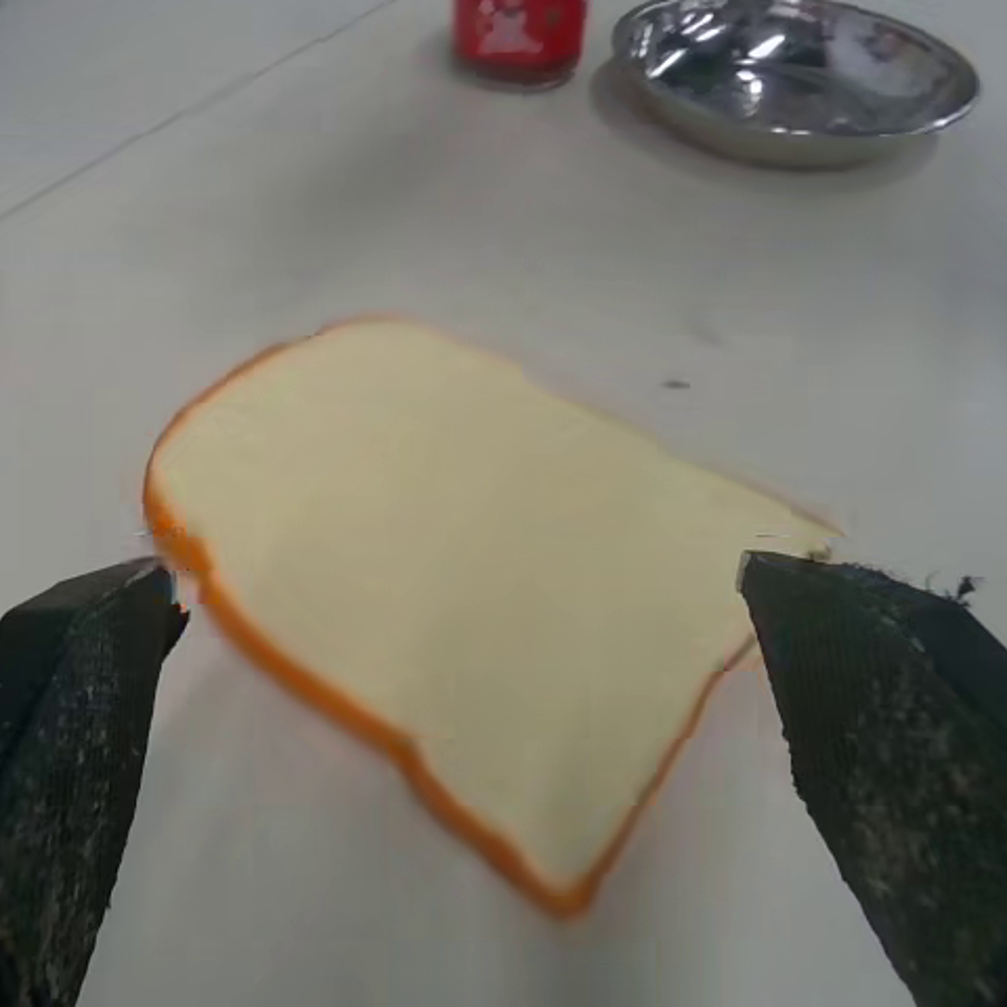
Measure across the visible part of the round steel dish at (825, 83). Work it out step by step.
Real size ≈ 13.4 cm
Edge pixels: (634, 83), (978, 83)
Size in pixels = 978 - 634 = 344 px
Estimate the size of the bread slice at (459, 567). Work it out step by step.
Real size ≈ 13.4 cm
Edge pixels: (200, 397), (693, 721)
Size in pixels = √((693 - 200)² + (721 - 397)²) = 590 px
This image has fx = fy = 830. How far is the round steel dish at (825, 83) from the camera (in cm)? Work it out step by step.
Distance from the camera = focal length × real size / size in pixels = 830 × 13.4 / 344 = 32.3 cm
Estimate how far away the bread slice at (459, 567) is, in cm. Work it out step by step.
Distance from the camera = focal length × real size / size in pixels = 830 × 13.4 / 590 = 18.9 cm
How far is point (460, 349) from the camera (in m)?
0.23
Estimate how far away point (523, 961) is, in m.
0.14
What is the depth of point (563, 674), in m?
0.16
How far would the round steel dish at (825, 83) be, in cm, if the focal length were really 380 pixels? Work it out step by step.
Distance from the camera = focal length × real size / size in pixels = 380 × 13.4 / 344 = 14.8 cm
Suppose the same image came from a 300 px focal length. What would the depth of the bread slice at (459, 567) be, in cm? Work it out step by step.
Distance from the camera = focal length × real size / size in pixels = 300 × 13.4 / 590 = 6.8 cm
